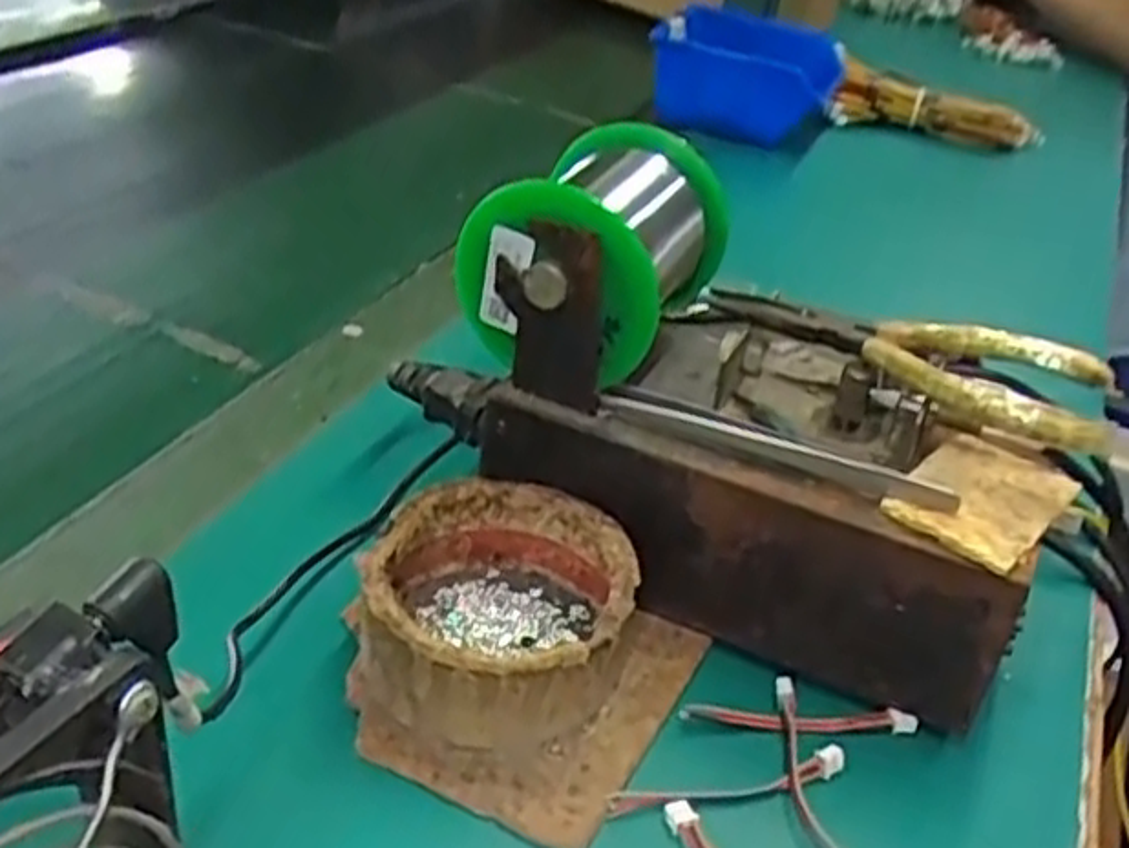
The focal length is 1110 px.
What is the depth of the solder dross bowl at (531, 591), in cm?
35.2
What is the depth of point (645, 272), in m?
0.349
